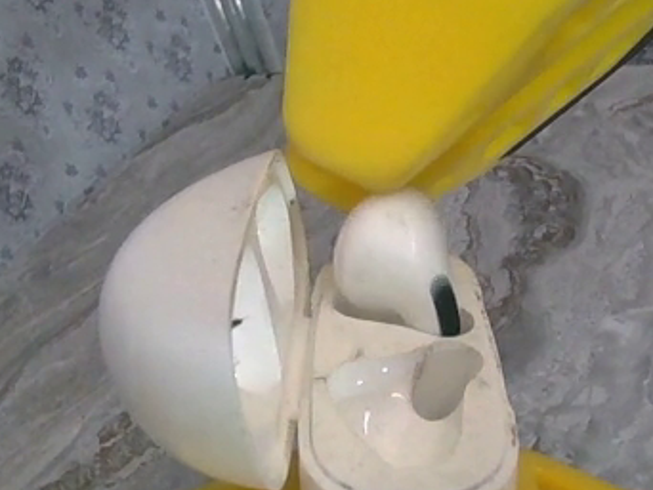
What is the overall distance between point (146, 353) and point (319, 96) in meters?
0.034

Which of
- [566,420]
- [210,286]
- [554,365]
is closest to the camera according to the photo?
[210,286]

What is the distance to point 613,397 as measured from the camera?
336 millimetres

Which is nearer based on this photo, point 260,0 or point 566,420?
point 566,420

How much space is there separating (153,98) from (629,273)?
509mm

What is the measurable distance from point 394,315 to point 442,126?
21mm

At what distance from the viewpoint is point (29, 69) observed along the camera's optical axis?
63.1 centimetres

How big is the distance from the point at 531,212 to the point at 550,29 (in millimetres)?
403

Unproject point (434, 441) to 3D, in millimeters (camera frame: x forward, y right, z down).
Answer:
(68, 10, 18)

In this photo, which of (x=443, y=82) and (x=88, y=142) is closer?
(x=443, y=82)

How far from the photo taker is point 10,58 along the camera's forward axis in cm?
61.6

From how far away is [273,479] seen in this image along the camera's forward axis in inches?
2.62

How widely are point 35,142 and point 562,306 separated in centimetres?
46.0

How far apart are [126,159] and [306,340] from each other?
0.649 metres

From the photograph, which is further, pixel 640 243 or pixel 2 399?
pixel 2 399

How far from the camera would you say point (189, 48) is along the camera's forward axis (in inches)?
30.86

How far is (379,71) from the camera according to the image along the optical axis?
7.8cm

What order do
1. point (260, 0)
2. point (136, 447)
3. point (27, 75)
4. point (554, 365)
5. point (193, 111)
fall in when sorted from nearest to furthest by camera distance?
point (554, 365) → point (136, 447) → point (27, 75) → point (193, 111) → point (260, 0)

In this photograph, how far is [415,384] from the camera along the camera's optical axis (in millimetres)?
73

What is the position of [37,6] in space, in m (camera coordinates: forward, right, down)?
(0.632, -0.238, -0.198)

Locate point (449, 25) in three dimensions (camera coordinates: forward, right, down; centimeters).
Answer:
(7.3, 1.2, -2.2)

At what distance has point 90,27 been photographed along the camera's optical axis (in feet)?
2.227

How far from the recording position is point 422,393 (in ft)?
0.237
